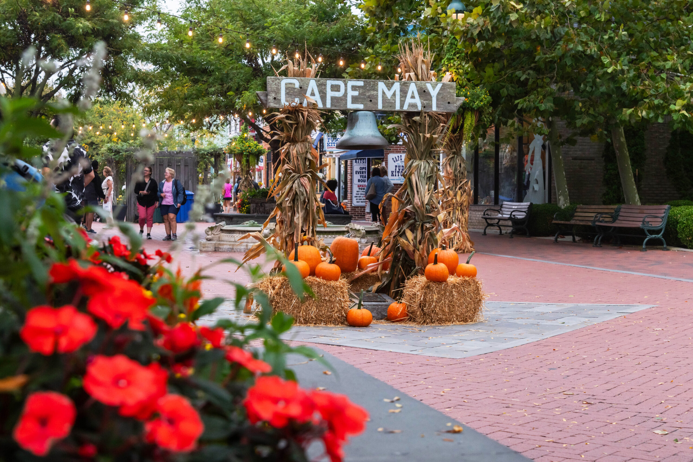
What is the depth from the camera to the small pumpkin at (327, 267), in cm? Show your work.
Opposite edges: (328, 251), (328, 280)
Actual span across the view: about 30.8 cm
Span in pixels = 280 - 251 = 29 px
Focal length: about 710 px
Distance from the camera = focal length * actual span / span in pixels = 710 * 30.8 / 29 = 754.1 cm
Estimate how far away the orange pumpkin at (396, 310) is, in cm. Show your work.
Opposite edges: (386, 312), (407, 312)
Actual span across the view: about 22.4 cm
Span in pixels = 407 - 386 = 21 px
Distance from the camera = focal length * actual span / span in pixels = 710 * 22.4 / 21 = 757.3 cm
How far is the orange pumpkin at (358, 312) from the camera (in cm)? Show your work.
Opposite edges: (361, 289), (361, 326)
Actual span across the view: about 38.8 cm
Span in pixels = 326 - 289 = 37 px
Distance from the camera = focal length * actual span / span in pixels = 710 * 38.8 / 37 = 744.5 cm
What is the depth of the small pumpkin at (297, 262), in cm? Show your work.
Opposite edges: (296, 242), (304, 277)
Actual span across the view: about 37.1 cm
Span in pixels = sqrt((304 - 296)^2 + (277 - 242)^2) = 36 px
Distance from the camera = focal length * actual span / span in pixels = 710 * 37.1 / 36 = 731.7 cm
